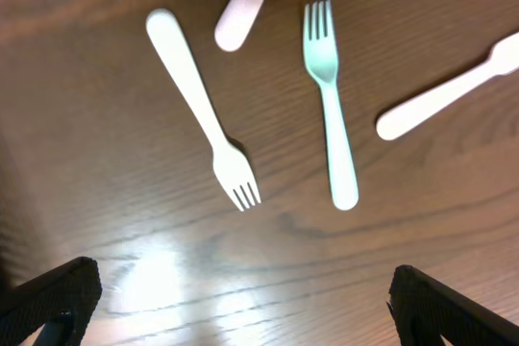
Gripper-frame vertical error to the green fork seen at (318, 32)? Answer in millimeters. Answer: 70 mm up
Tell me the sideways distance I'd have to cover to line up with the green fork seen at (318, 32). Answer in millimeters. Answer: 56 mm right
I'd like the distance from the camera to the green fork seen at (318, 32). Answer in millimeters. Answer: 234 mm
